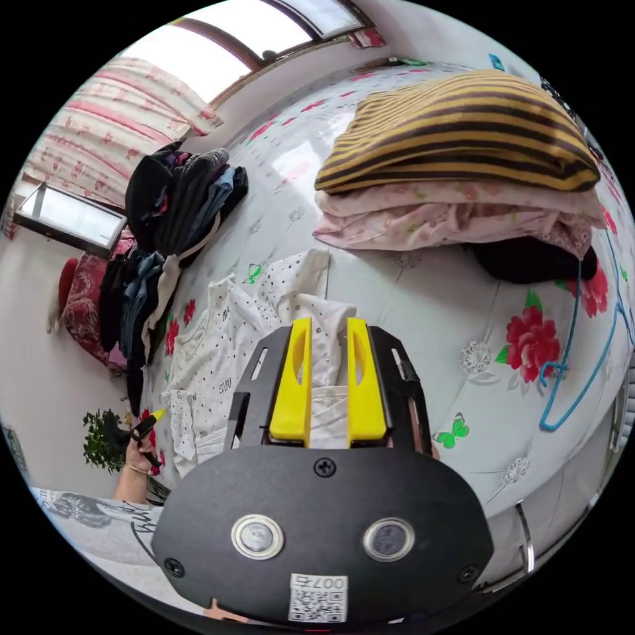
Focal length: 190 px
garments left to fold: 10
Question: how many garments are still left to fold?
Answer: There are 10 garments left to fold.

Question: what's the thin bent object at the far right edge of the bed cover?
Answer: a clothes hanger

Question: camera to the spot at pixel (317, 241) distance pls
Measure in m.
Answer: about 0.311 metres

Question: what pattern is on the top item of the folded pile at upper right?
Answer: It has dark and mustard-yellow stripes.

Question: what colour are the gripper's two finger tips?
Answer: yellow

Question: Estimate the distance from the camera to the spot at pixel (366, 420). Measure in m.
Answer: about 0.063 metres

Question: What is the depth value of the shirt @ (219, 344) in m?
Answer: about 0.389 metres

